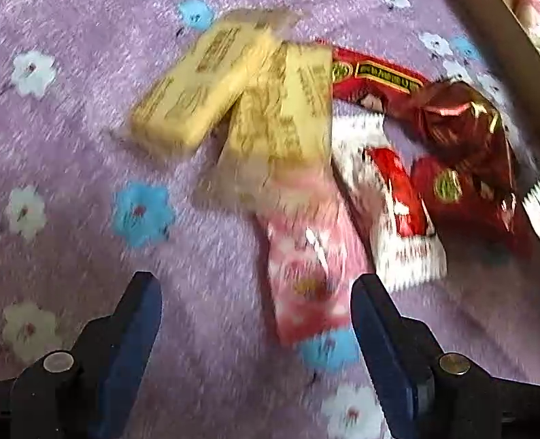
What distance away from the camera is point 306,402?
0.469 feet

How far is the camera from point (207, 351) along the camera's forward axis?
14.2 cm

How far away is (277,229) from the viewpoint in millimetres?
147

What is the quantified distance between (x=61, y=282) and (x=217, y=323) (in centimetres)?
5.9

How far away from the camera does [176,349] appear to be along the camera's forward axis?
0.140 meters

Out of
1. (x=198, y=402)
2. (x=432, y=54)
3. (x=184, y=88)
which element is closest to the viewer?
(x=198, y=402)

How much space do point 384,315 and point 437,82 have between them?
0.435ft

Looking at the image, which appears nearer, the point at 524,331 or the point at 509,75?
the point at 524,331

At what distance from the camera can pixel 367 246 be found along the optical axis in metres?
0.157

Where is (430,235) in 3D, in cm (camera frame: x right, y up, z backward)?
(6.4, -0.7, -16.0)

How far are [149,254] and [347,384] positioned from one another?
0.088m

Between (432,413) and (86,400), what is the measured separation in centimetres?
6.6

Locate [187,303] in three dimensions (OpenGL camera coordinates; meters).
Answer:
(-0.029, -0.030, -0.146)

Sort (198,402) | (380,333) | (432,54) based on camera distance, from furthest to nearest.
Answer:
(432,54) > (198,402) > (380,333)

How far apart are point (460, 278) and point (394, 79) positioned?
0.311ft

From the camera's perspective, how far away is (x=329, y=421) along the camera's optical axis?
0.142m

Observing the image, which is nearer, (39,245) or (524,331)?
(39,245)

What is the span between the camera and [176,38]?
18.0cm

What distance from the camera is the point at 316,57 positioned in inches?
6.56

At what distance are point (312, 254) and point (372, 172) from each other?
0.136 ft

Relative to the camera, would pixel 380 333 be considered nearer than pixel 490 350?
Yes

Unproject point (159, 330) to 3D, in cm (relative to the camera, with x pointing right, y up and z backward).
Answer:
(-3.8, -4.0, -14.1)

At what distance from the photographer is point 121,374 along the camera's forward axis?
3.16 inches
